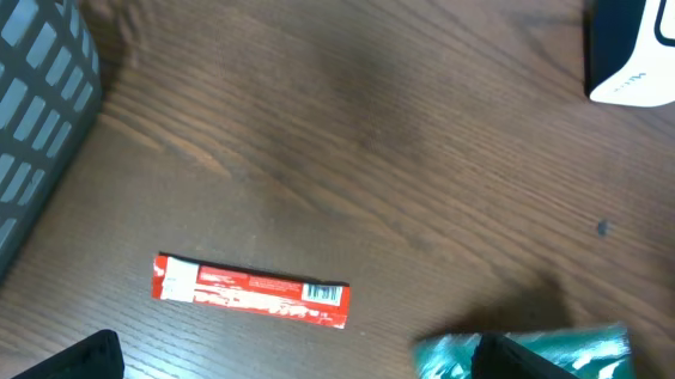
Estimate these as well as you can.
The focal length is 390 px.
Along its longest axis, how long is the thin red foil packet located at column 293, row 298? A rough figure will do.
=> about 6 inches
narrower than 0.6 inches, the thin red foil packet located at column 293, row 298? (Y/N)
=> N
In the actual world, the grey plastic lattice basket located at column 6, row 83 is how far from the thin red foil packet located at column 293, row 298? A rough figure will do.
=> about 9 inches
